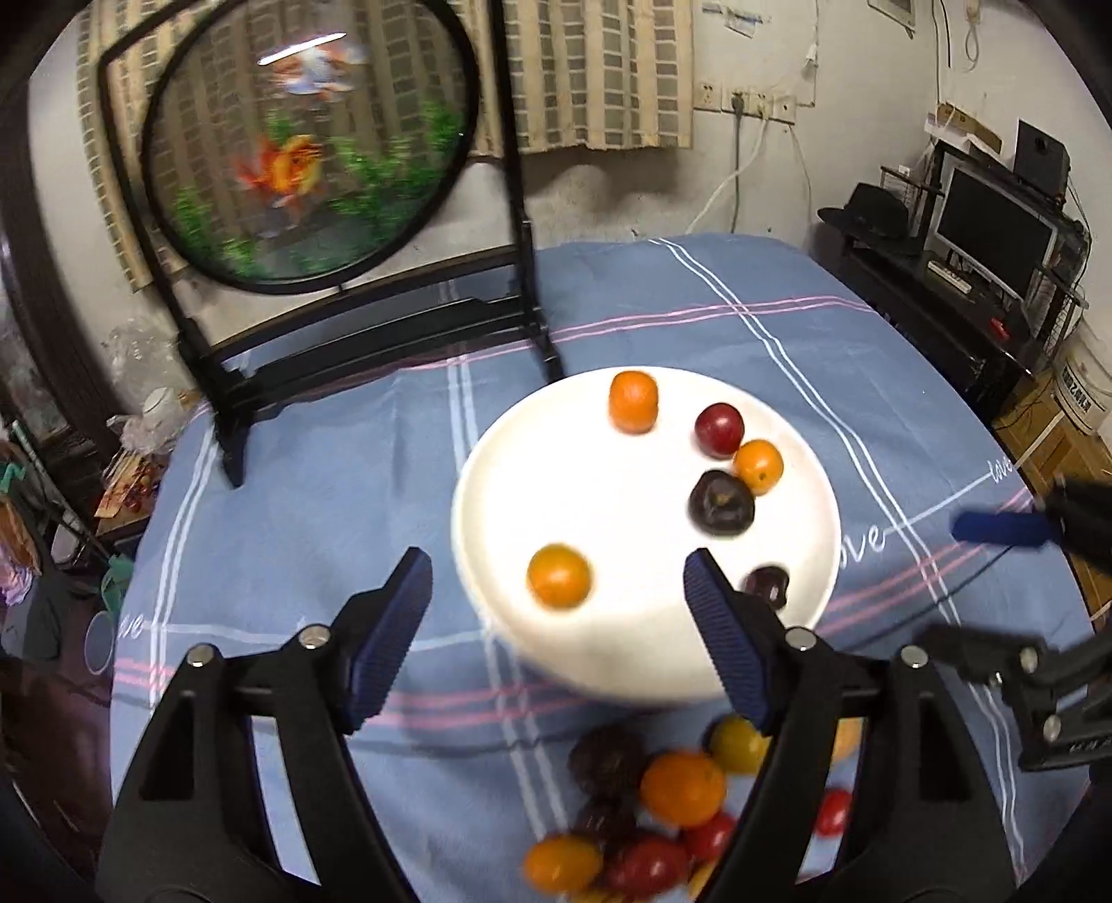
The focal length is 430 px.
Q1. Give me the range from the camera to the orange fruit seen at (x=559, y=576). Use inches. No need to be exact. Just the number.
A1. 9

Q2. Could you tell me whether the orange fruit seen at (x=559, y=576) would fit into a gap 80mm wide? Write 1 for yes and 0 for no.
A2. 1

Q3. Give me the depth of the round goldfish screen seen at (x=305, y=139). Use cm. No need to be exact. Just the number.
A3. 22

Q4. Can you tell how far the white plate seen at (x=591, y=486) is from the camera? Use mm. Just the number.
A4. 302

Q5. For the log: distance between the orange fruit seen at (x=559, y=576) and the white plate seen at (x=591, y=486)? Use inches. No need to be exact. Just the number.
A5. 4

